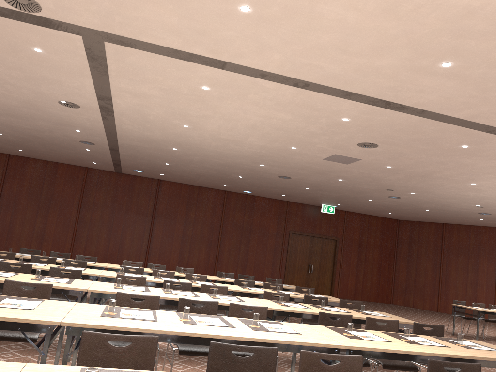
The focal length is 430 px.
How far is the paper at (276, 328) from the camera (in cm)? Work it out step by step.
Endpoints: (258, 323), (299, 333)
Actual span ≈ 39.7 cm
Span in pixels = √((299 − 258)² + (333 − 323)²) = 42 px
Distance from the camera = focal length × actual span / span in pixels = 430 × 39.7 / 42 = 406.5 cm
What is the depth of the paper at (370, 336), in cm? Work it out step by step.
Endpoints: (345, 330), (389, 341)
Actual span ≈ 45.4 cm
Span in pixels = √((389 − 345)² + (341 − 330)²) = 45 px
Distance from the camera = focal length × actual span / span in pixels = 430 × 45.4 / 45 = 433.8 cm
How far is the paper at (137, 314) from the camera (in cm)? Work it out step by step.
Endpoints: (120, 313), (153, 315)
Actual span ≈ 29.5 cm
Span in pixels = √((153 − 120)² + (315 − 313)²) = 33 px
Distance from the camera = focal length × actual span / span in pixels = 430 × 29.5 / 33 = 384.4 cm
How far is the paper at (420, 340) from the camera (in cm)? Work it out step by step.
Endpoints: (400, 335), (446, 346)
Actual span ≈ 49.0 cm
Span in pixels = √((446 − 400)² + (346 − 335)²) = 47 px
Distance from the camera = focal length × actual span / span in pixels = 430 × 49.0 / 47 = 448.3 cm
